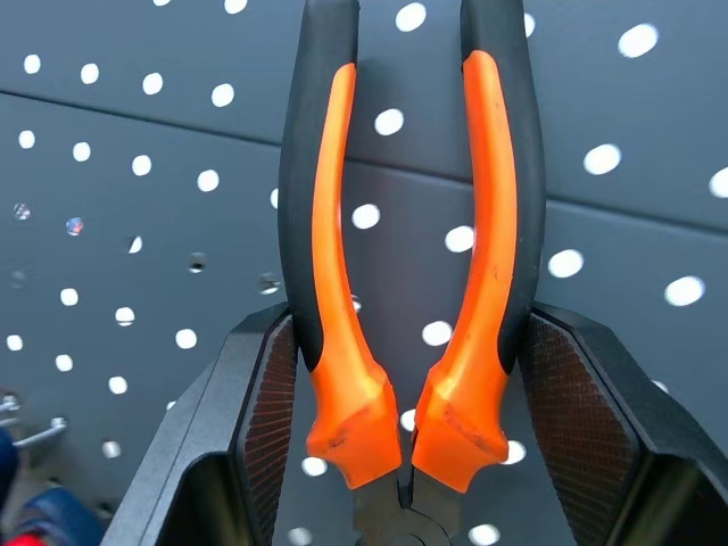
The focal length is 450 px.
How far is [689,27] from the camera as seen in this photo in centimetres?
9.4

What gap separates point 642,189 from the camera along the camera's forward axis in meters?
0.097

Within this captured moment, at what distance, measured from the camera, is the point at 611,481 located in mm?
63

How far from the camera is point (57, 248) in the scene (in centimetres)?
14.5

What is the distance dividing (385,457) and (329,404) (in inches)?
0.61

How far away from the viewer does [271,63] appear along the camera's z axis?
12.0cm

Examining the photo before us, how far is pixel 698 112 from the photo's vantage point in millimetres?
94

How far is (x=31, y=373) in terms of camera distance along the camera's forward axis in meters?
0.153

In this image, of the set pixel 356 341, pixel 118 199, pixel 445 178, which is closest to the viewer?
pixel 356 341

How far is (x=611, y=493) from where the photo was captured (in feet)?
0.205

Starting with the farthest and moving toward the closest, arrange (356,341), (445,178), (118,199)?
(118,199), (445,178), (356,341)

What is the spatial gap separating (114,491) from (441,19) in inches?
6.64

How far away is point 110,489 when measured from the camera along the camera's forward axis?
0.144 meters

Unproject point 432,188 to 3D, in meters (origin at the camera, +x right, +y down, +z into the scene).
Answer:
(0.018, -0.020, 0.109)

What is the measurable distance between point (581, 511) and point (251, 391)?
5.5cm

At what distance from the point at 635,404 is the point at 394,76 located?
0.288 ft

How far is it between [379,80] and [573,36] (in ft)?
0.147

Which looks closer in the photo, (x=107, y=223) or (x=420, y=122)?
(x=420, y=122)

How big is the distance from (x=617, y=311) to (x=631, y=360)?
0.031 meters

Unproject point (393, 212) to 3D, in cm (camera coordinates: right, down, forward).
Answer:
(0.8, -1.5, 11.2)

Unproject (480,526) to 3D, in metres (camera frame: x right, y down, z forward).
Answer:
(0.027, 0.057, 0.100)

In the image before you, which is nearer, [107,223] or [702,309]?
[702,309]

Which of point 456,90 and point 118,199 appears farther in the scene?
point 118,199
